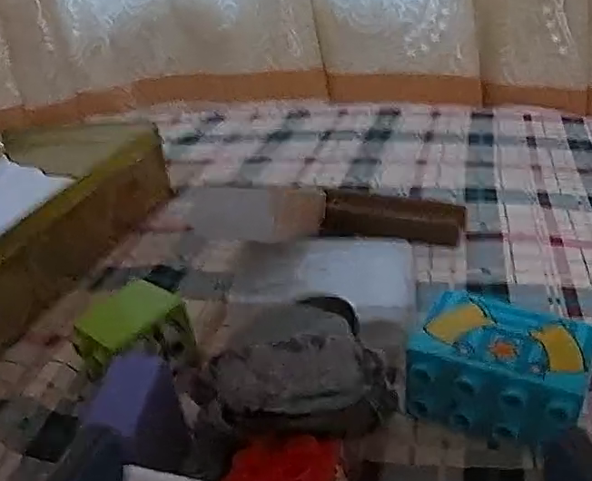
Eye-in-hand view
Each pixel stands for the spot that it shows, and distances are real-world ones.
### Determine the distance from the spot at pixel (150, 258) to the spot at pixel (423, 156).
About 21.3 centimeters.

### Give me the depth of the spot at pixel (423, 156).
Somewhere near 40.5 centimeters.

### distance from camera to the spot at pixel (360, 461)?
17.8 centimeters, roughly.

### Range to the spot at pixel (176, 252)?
I'd say 31.4 centimeters.

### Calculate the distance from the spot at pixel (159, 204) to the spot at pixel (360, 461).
They're about 24.8 centimeters apart.

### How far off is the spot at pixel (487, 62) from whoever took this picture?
About 47.6 centimeters.

